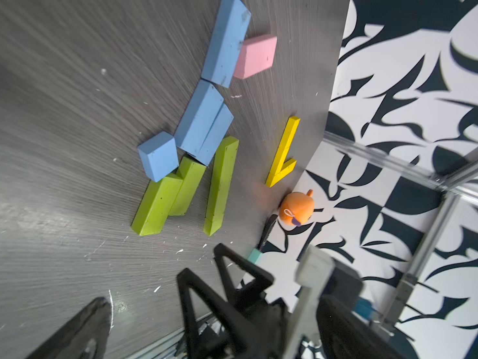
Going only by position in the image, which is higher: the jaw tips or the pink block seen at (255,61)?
the pink block seen at (255,61)
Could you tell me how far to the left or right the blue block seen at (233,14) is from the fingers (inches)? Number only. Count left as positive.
-0.8
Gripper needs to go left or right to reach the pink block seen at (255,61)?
right
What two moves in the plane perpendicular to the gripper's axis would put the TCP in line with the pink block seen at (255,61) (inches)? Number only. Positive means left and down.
[-1.9, -3.7]
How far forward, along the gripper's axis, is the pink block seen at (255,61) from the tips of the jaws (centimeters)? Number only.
19.6
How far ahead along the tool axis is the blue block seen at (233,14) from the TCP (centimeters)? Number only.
15.1
